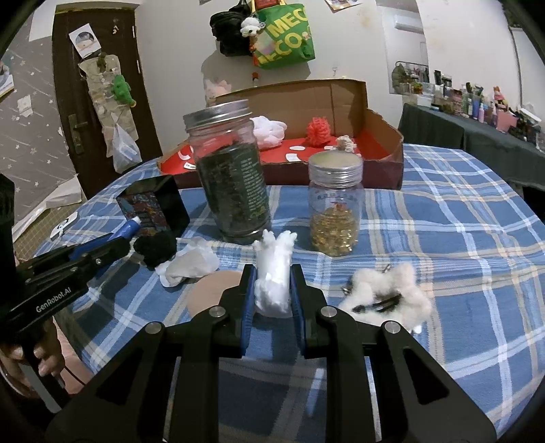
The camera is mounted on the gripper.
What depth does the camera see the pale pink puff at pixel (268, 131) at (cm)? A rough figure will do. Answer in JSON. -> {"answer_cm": 40}
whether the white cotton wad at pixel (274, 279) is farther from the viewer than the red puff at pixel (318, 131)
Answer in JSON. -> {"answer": false}
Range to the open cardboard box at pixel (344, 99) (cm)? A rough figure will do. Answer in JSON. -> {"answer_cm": 39}
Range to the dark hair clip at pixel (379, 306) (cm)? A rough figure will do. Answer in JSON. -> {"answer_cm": 12}
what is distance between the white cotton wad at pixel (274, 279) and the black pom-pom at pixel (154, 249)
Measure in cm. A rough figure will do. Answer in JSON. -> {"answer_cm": 13}
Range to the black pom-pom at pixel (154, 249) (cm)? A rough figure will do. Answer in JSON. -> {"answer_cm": 18}
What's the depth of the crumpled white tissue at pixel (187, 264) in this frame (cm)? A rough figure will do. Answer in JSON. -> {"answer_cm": 17}
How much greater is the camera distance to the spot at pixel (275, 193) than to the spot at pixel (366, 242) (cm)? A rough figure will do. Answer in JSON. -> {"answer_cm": 8}
